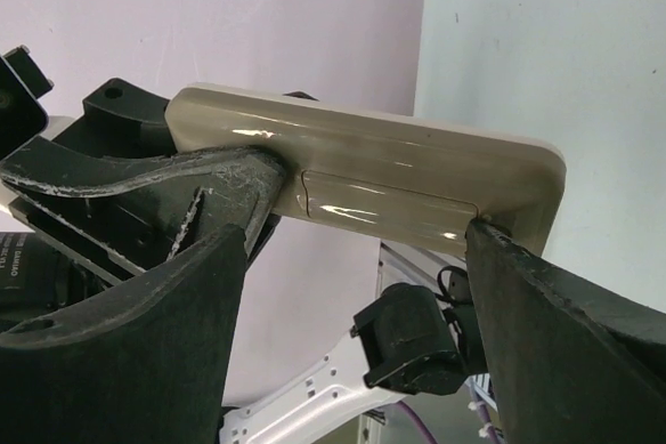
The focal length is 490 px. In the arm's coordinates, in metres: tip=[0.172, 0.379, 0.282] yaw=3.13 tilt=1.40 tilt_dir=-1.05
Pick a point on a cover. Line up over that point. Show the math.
Cover: at (389, 202)
Spot straight below the gripper: (421, 235)
Gap right in the image ≈ -0.002 m
Gap up in the image ≈ 0.010 m
Image right, in the arm's axes = (cos(yaw), sin(yaw)) = (cos(3.13), sin(3.13)) = (-1.000, 0.012)
Image up, in the arm's axes = (-sin(yaw), cos(yaw)) = (-0.012, -1.000)
Move = gap right * image right + gap up * image up = -0.002 * (-1.000, 0.012) + 0.010 * (-0.012, -1.000) = (0.002, -0.010) m
New position = tip + move = (0.172, 0.379) + (0.002, -0.010) = (0.174, 0.369) m
Length of the move = sqrt(0.002^2 + (-0.010)^2) = 0.010 m
Already lined up (within 0.02 m)? 0.010 < 0.02, so yes
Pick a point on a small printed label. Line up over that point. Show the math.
Small printed label: at (9, 265)
Spot straight below the gripper: (421, 235)
Gap right in the image ≈ -0.162 m
Gap up in the image ≈ -0.015 m
Image right, in the arm's axes = (cos(yaw), sin(yaw)) = (cos(3.13), sin(3.13)) = (-1.000, 0.012)
Image up, in the arm's axes = (-sin(yaw), cos(yaw)) = (-0.012, -1.000)
Move = gap right * image right + gap up * image up = -0.162 * (-1.000, 0.012) + (-0.015) * (-0.012, -1.000) = (0.162, 0.013) m
New position = tip + move = (0.172, 0.379) + (0.162, 0.013) = (0.334, 0.392) m
Length of the move = sqrt(0.162^2 + 0.013^2) = 0.163 m
Already lined up (within 0.02 m)? 0.163 >= 0.02, so no
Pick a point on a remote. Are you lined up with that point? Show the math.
Remote: at (360, 148)
Spot straight below the gripper: (421, 235)
Gap right in the image ≈ 0.004 m
Gap up in the image ≈ 0.026 m
Image right, in the arm's axes = (cos(yaw), sin(yaw)) = (cos(3.13), sin(3.13)) = (-1.000, 0.012)
Image up, in the arm's axes = (-sin(yaw), cos(yaw)) = (-0.012, -1.000)
Move = gap right * image right + gap up * image up = 0.004 * (-1.000, 0.012) + 0.026 * (-0.012, -1.000) = (-0.004, -0.026) m
New position = tip + move = (0.172, 0.379) + (-0.004, -0.026) = (0.168, 0.353) m
Length of the move = sqrt((-0.004)^2 + (-0.026)^2) = 0.026 m
Lined up (within 0.02 m)? 0.026 >= 0.02, so no
